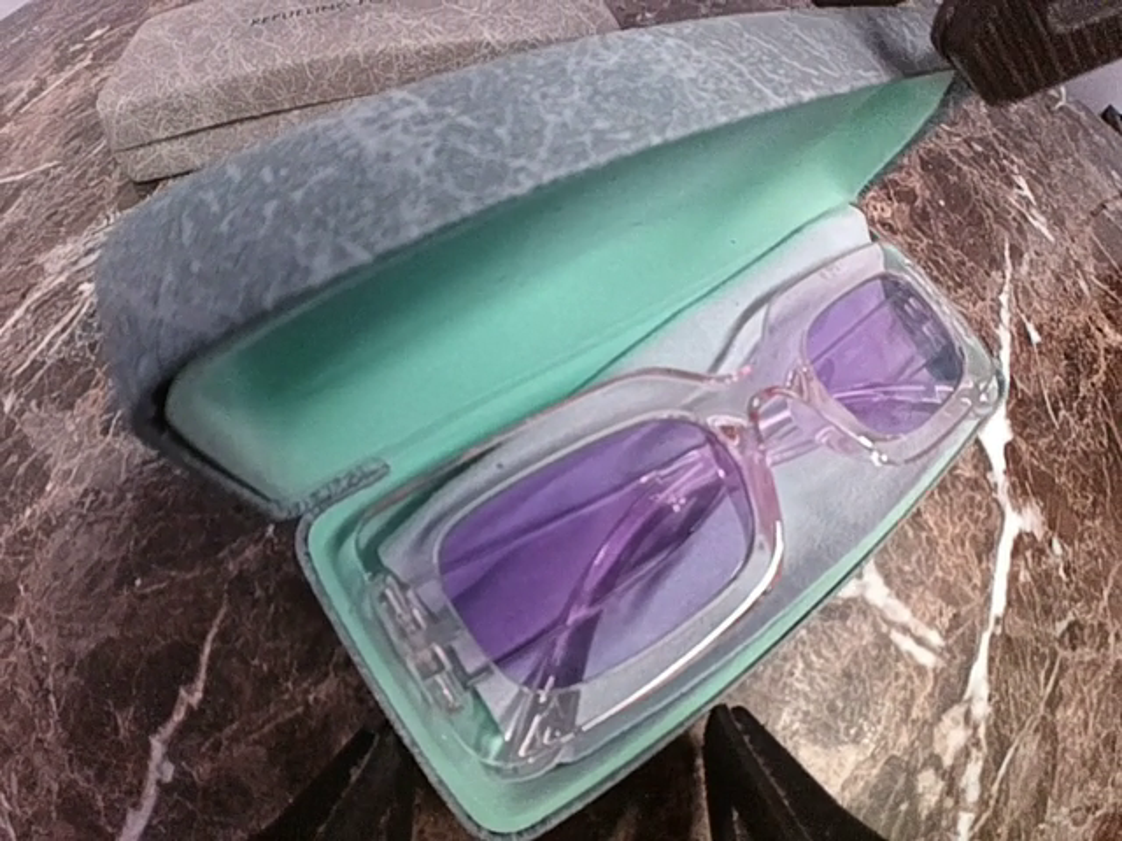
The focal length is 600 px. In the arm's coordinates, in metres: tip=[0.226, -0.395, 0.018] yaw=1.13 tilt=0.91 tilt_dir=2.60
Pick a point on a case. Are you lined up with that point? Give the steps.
Case: at (213, 77)
Where the gripper would land if lowered vertically: (560, 741)
Offset right in the picture ~ -0.095 m
Offset up in the picture ~ 0.150 m
Picture right, in the arm's axes = (cos(yaw), sin(yaw)) = (cos(1.13), sin(1.13)) = (0.427, 0.904)
Picture up, in the arm's axes = (-sin(yaw), cos(yaw)) = (-0.904, 0.427)
Move = offset right * picture right + offset up * picture up = -0.095 * (0.427, 0.904) + 0.150 * (-0.904, 0.427) = (-0.176, -0.022) m
Target = tip + move = (0.226, -0.395) + (-0.176, -0.022) = (0.050, -0.417) m
Length of the move = sqrt((-0.176)**2 + (-0.022)**2) = 0.177 m
Lined up (within 0.02 m)? 0.177 >= 0.02, so no
